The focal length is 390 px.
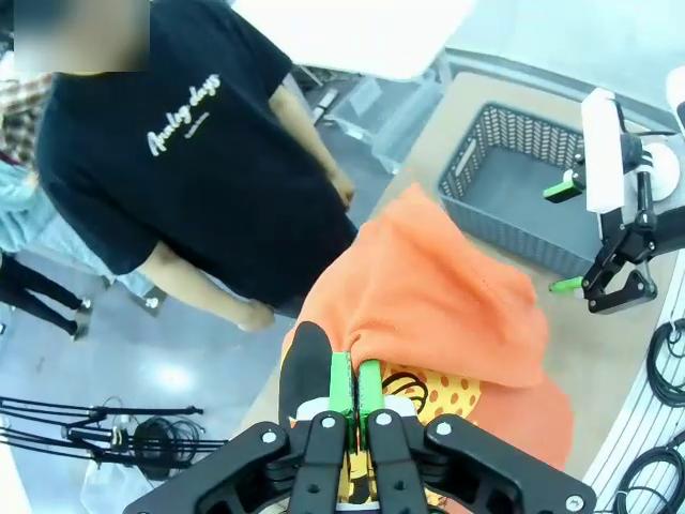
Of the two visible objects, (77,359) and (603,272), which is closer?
(603,272)

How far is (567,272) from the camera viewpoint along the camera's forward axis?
1.878 feet

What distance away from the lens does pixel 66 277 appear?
2.746 m

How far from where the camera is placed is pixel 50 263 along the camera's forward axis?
2.991m

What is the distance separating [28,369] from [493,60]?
4389 mm

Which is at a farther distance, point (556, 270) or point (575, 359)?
point (556, 270)

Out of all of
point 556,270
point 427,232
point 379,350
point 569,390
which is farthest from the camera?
point 556,270

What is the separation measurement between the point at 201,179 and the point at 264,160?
5.17 inches

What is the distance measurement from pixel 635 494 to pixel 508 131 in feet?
2.544

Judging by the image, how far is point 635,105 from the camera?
1435 millimetres

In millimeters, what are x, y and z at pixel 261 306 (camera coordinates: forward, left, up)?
(857, 183, -108)

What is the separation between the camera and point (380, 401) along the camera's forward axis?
4.22 inches

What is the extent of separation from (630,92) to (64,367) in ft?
13.437

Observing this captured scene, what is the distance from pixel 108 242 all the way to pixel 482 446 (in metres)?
0.605

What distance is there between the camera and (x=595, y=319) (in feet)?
1.809

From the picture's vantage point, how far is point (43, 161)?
0.437 meters

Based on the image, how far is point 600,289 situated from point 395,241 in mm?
232

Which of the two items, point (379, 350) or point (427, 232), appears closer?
point (379, 350)

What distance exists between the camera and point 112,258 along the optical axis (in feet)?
1.804

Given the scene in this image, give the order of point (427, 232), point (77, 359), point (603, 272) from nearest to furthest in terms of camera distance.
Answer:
point (427, 232), point (603, 272), point (77, 359)

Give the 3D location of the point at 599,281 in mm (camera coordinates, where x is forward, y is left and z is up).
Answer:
(274, -214, -19)

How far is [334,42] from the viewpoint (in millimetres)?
1107

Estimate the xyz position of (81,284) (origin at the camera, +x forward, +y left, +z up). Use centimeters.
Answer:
(259.7, 207.6, -20.3)
